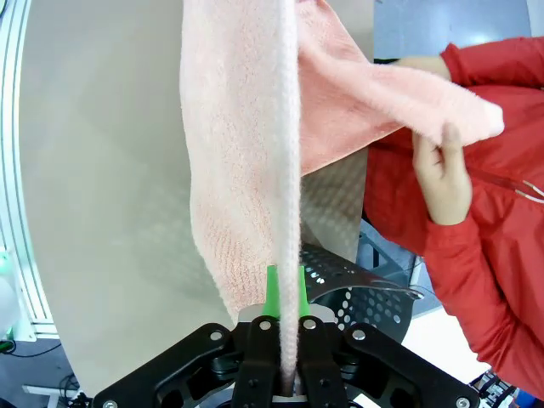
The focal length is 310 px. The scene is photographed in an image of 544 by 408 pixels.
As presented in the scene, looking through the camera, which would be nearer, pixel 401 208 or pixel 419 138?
pixel 419 138

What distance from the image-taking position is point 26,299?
0.527m

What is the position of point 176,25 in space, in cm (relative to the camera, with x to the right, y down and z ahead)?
(-14.5, -27.5, 38.5)

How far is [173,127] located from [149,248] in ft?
0.637

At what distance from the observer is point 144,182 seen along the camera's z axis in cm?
43.5

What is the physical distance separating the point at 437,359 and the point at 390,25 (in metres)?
1.660

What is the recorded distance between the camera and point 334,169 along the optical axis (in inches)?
21.06

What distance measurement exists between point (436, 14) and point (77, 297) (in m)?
2.255

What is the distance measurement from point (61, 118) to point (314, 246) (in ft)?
1.546

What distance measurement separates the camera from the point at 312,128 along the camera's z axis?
45.5 centimetres

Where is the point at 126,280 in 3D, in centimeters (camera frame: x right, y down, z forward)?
(-24.5, 11.7, 46.3)

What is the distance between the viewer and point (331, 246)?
57.6cm

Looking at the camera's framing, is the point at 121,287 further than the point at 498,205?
Yes

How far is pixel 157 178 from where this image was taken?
0.440 metres

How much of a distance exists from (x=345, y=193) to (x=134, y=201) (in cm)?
36.6

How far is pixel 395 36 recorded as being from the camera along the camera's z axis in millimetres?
1452

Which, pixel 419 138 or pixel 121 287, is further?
pixel 121 287

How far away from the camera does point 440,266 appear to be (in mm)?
364

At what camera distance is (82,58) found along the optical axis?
35.1 cm

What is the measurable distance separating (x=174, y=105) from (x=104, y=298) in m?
0.341

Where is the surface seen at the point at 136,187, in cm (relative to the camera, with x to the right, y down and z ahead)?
(-20.7, -3.4, 43.3)
